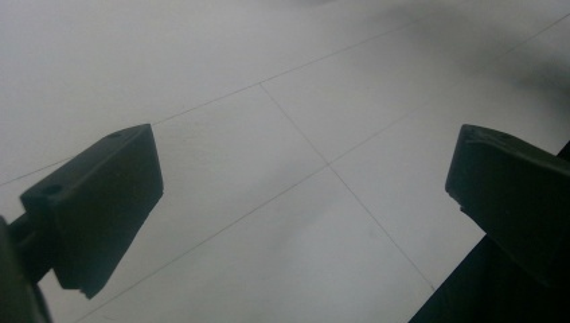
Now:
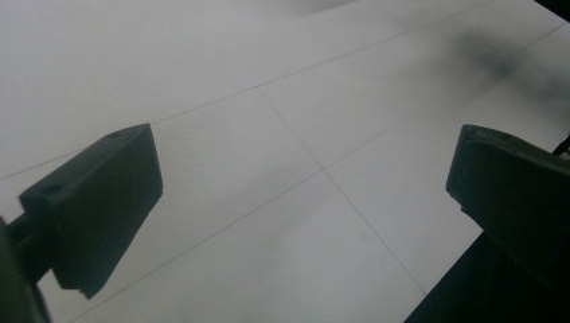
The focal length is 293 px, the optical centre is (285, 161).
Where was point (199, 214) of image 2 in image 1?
[204, 212]
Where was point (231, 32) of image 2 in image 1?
[233, 31]
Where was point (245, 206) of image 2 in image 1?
[250, 203]
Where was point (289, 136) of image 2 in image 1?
[293, 133]
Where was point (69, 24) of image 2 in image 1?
[72, 27]
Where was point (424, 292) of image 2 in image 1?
[432, 287]
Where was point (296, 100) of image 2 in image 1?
[299, 96]
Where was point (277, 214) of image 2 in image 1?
[282, 211]
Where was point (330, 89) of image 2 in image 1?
[333, 85]
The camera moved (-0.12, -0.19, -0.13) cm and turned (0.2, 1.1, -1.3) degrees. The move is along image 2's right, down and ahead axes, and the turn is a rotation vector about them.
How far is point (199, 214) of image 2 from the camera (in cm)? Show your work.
Same point in image 1: (204, 212)
Lens distortion: small
Without the rotation = (204, 212) rotated by (-0.2, -1.1, 1.3) degrees = (197, 211)
Parallax in y = 211 − 214 = -3 px, too small to triangulate
Estimated depth ≈ 18.3 cm
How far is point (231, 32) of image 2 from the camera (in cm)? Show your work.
Same point in image 1: (233, 31)
Lens distortion: small
Without the rotation = (233, 31) rotated by (-0.2, -1.1, 1.3) degrees = (230, 31)
Parallax in x = 230 − 231 = -1 px, too small to triangulate
Estimated depth ≈ 28.0 cm
